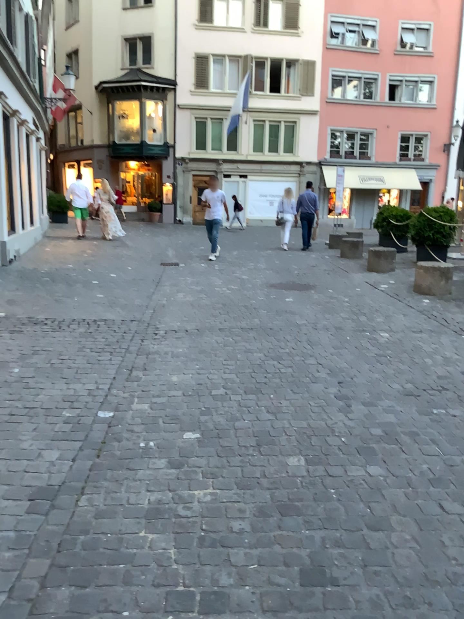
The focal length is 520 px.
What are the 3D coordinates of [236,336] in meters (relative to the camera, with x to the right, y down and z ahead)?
(0.05, 0.31, 4.75)

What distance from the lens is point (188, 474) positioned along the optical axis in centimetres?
241

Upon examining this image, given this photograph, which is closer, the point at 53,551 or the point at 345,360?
the point at 53,551

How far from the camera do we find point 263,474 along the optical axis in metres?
2.40

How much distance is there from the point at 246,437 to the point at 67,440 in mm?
950

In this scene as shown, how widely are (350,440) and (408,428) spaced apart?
0.40 m

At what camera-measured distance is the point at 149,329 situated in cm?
492

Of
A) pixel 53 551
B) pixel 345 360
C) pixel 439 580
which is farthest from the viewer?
pixel 345 360

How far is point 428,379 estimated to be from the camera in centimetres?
375

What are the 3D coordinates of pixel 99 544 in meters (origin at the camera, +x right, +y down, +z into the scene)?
(-0.49, 0.90, 1.93)

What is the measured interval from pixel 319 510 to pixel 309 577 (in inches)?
15.6

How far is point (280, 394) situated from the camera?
3395mm

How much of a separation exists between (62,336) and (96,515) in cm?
274

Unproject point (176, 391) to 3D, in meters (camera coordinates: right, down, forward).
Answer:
(-0.36, 0.59, 3.43)

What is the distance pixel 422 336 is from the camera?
196 inches

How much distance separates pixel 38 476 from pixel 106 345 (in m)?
2.06

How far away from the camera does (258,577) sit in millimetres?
1750

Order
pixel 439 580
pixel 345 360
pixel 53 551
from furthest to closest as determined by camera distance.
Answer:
pixel 345 360
pixel 53 551
pixel 439 580

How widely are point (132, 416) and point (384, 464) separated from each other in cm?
144

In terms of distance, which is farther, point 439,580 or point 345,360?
point 345,360

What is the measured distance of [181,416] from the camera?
3059 mm

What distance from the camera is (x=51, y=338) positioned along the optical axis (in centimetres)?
453

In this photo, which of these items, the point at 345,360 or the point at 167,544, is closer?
the point at 167,544
